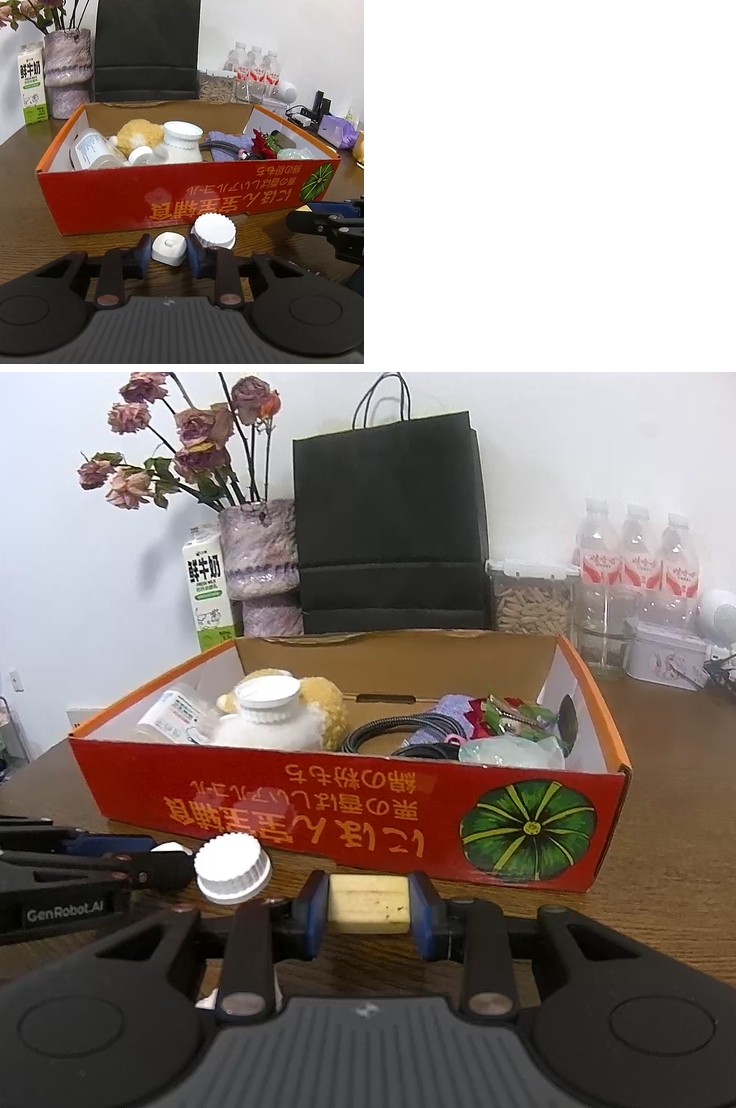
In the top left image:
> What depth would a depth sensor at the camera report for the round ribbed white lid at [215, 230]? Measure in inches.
7.0 inches.
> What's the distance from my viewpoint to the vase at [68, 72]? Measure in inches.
15.8 inches.
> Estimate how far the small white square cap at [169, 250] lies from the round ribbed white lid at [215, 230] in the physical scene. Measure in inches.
1.7 inches.
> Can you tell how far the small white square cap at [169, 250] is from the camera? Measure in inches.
6.5 inches.
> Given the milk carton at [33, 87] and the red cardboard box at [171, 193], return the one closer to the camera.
The red cardboard box.
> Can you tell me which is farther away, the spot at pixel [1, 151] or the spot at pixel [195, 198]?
The spot at pixel [1, 151].
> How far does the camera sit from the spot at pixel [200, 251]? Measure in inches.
4.4 inches.
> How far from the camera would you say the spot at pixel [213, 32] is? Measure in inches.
20.5 inches.
